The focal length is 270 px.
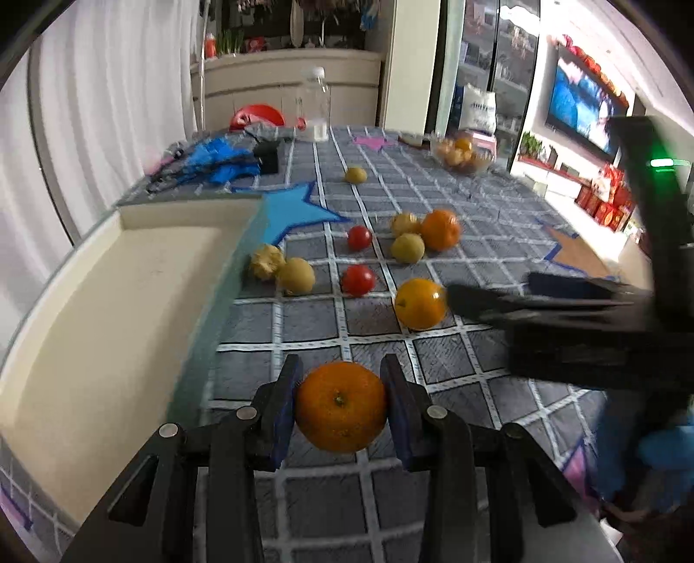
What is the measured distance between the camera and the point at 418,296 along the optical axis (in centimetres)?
16.1

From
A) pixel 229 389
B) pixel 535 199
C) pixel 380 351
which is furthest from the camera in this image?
pixel 535 199

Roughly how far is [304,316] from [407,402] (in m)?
0.109

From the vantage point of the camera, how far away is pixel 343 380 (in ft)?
0.310

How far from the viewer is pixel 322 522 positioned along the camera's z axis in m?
0.092

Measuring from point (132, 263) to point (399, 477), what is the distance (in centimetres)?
28.1

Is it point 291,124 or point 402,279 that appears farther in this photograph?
point 291,124

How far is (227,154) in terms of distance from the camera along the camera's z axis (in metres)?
0.344

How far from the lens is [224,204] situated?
0.763 ft

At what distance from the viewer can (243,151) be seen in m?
0.371

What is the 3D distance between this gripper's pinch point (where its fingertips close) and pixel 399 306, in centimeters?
6.1

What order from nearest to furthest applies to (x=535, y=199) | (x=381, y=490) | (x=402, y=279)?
(x=381, y=490) → (x=402, y=279) → (x=535, y=199)

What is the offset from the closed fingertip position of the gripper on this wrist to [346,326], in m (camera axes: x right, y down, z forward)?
(0.004, -0.015, 0.043)

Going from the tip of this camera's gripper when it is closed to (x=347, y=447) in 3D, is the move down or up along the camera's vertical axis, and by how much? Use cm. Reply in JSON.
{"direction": "down", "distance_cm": 2.1}

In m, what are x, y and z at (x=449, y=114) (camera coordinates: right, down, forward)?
(0.693, -1.162, 1.307)

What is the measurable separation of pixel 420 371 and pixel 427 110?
1.642 m

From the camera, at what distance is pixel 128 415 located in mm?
111

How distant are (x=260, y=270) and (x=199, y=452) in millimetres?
142

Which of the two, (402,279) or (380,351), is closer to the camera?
(380,351)

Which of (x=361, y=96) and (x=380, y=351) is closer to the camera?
(x=380, y=351)

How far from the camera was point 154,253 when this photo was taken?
0.695 ft

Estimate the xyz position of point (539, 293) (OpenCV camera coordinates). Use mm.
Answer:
(149, -2, 160)

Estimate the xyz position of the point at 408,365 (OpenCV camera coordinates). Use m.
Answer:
(0.041, 0.043, 0.156)

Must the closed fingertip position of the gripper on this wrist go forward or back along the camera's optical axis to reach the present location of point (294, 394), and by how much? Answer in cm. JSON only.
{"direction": "back", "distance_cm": 3.5}

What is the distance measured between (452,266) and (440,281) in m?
0.027

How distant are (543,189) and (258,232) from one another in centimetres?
277.5

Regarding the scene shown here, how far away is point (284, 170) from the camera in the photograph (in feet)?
1.158
